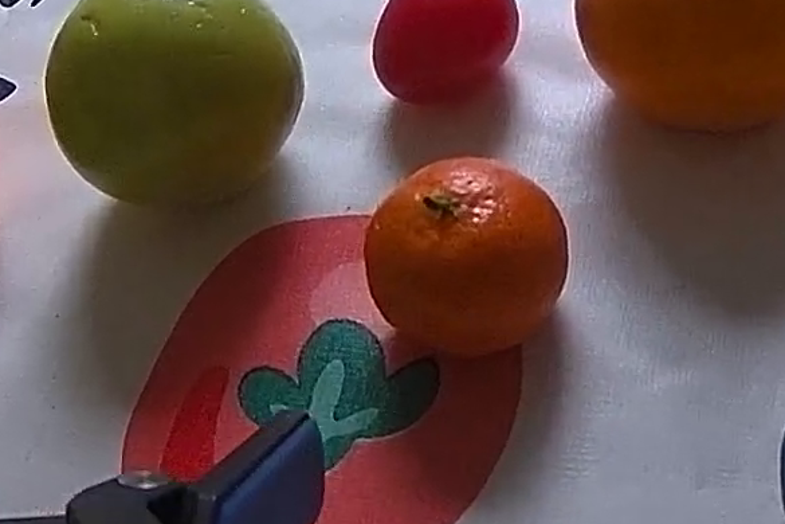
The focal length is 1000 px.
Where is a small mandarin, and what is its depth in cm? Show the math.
Pixel: (467, 253)
Edge pixels: (365, 274), (567, 240)
Apparent size = √((567 - 365)² + (274 - 240)²) = 205 px
Actual size ≈ 3.6 cm
Distance from the camera = focal length · actual size / apparent size = 1000 · 3.6 / 205 = 17.6 cm
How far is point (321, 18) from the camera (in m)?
0.255
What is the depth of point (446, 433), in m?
0.178
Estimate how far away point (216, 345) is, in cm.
19.5
